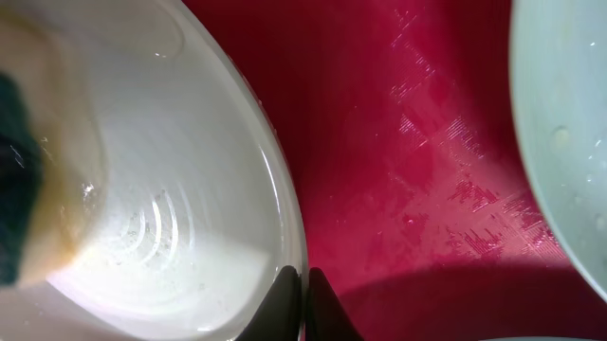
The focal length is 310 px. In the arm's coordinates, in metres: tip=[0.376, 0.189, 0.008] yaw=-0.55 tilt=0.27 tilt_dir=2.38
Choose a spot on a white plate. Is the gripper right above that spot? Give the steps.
White plate: at (169, 278)
Where the gripper would land: (311, 254)
Error right in the picture ≈ -0.059 m
Error up in the picture ≈ -0.022 m
Picture right, in the arm's axes = (cos(yaw), sin(yaw)) = (cos(-0.55), sin(-0.55)) = (0.853, -0.523)
Picture up, in the arm's axes = (-sin(yaw), cos(yaw)) = (0.523, 0.853)
Move = error right × picture right + error up × picture up = -0.059 × (0.853, -0.523) + (-0.022) × (0.523, 0.853) = (-0.062, 0.012) m
New position = tip + move = (0.376, 0.189) + (-0.062, 0.012) = (0.314, 0.201) m
Length of the move = √((-0.062)² + 0.012²) = 0.063 m
Lined up (within 0.02 m)? 0.063 ≥ 0.02, so no
